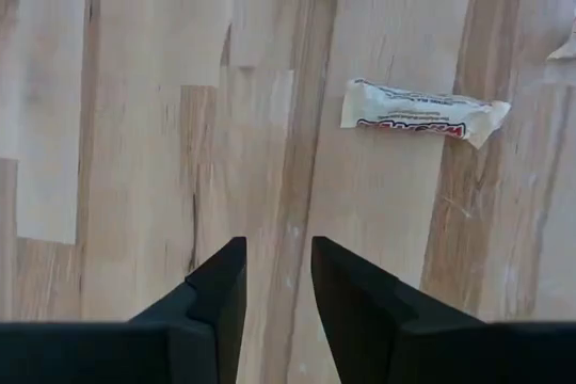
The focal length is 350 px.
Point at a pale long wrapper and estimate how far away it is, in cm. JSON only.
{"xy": [463, 117], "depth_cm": 19.1}
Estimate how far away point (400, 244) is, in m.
0.21
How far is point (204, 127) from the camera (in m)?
0.23
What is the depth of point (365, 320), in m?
0.07
